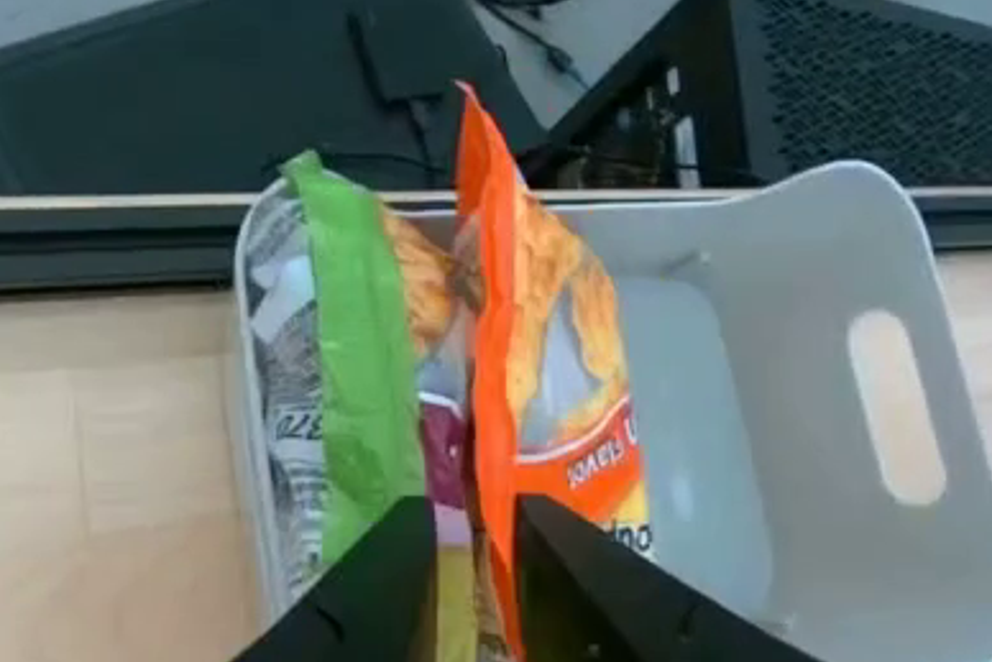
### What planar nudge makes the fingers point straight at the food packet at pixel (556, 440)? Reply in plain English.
The sideways and vertical offset from the gripper's axis to the food packet at pixel (556, 440) is 0.6 in right and 0.2 in up.

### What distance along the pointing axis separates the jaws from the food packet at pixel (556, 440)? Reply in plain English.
The approach depth from the fingertips to the food packet at pixel (556, 440) is about 0.6 in.

